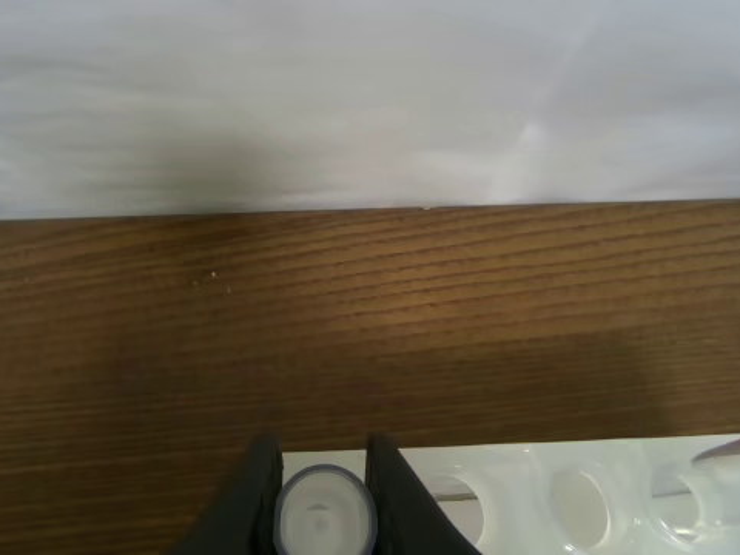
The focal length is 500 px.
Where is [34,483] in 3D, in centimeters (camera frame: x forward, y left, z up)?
(18.6, 13.4, -8.2)

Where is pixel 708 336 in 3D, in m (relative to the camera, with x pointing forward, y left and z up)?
(0.265, -0.168, -0.030)

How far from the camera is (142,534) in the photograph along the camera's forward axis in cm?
18.3

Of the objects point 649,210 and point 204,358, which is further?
point 649,210

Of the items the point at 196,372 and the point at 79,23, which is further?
the point at 196,372

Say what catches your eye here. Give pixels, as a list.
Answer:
- clear test tube [327, 514]

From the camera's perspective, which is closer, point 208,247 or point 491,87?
point 491,87

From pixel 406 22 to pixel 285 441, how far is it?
0.17 m

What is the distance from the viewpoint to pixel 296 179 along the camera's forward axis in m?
0.25

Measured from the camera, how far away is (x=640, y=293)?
0.27 meters

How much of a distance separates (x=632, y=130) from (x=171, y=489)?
0.27 meters

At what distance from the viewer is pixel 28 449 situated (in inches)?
7.54

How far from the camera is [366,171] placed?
9.86 inches

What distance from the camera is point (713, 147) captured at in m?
0.27

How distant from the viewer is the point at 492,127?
23.6 centimetres

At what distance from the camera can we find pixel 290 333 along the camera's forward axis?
0.766ft

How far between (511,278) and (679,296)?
0.291ft

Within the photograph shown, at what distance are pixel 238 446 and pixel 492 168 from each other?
0.18 metres
